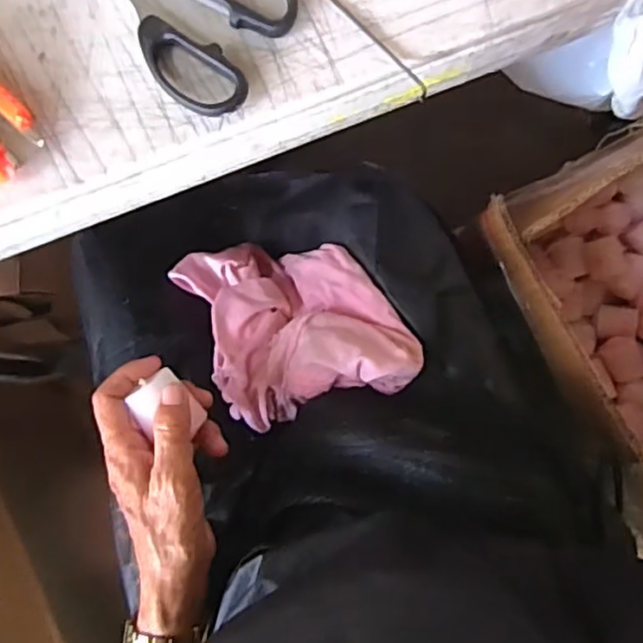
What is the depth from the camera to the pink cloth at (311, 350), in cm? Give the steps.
Opposite edges: (212, 379), (404, 322)
Real size across the line of sight ~ 14.6 cm
Size in pixels = sqrt((404 - 212)**2 + (379 - 322)**2) = 200 px
Focal length ~ 640 px
Depth = focal length * real size / size in pixels = 640 * 14.6 / 200 = 46.7 cm
